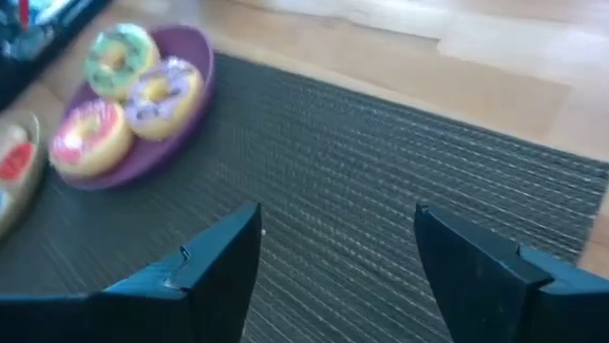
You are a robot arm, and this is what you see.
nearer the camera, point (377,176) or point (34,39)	point (377,176)
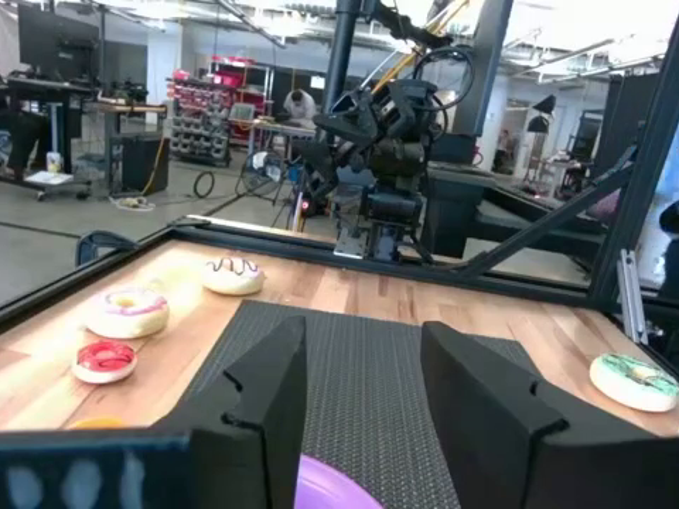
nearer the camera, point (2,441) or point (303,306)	point (2,441)
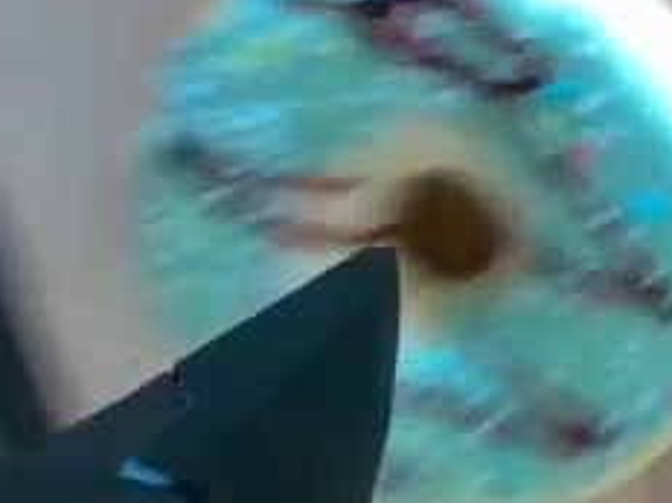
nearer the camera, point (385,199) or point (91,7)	point (385,199)
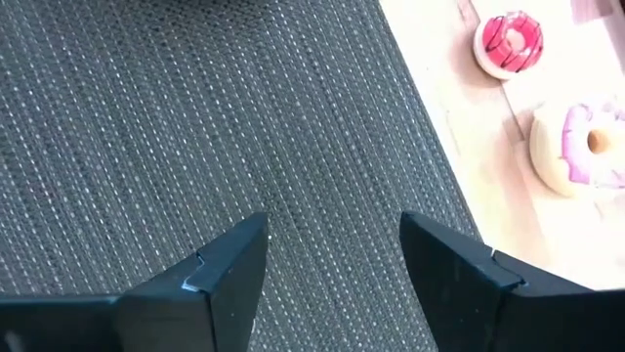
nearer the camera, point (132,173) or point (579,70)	point (132,173)
